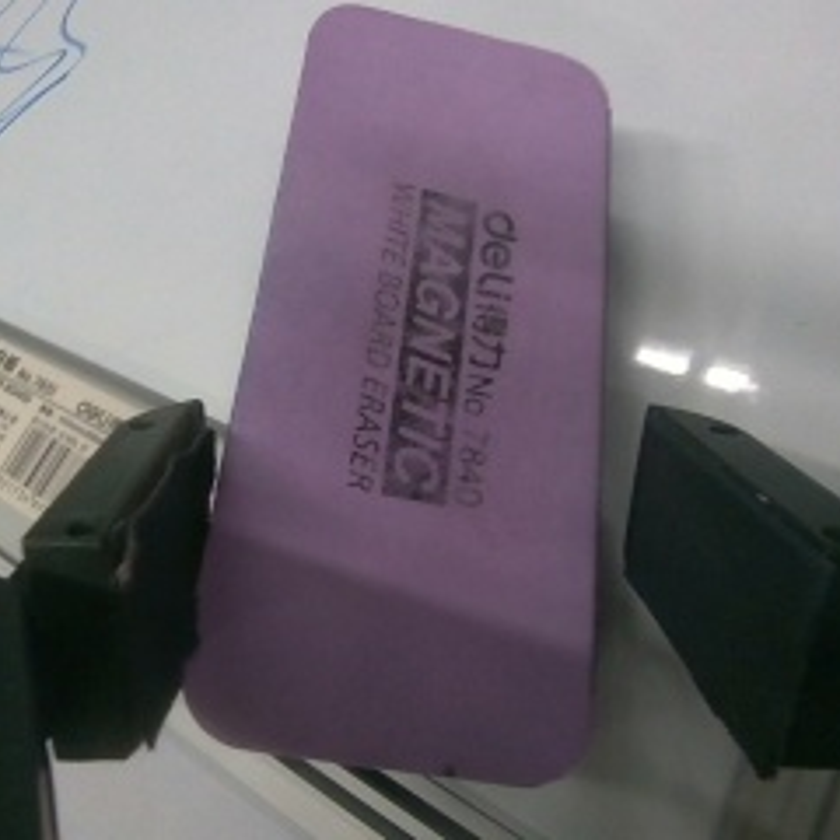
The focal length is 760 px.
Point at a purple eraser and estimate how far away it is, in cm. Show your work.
Location: (393, 656)
Opposite edges: (243, 370), (596, 422)
Span in the image = sqrt((596 - 243)^2 + (422 - 370)^2) = 357 px
Real span ≈ 4.4 cm
Depth = focal length * real span / span in the image = 760 * 4.4 / 357 = 9.4 cm
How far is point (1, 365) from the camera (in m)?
0.19
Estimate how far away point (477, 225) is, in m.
0.10
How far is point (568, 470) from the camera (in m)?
0.09
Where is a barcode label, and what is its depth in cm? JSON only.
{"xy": [29, 421], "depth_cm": 17.9}
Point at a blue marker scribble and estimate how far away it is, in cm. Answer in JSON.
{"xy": [33, 50], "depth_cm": 24.1}
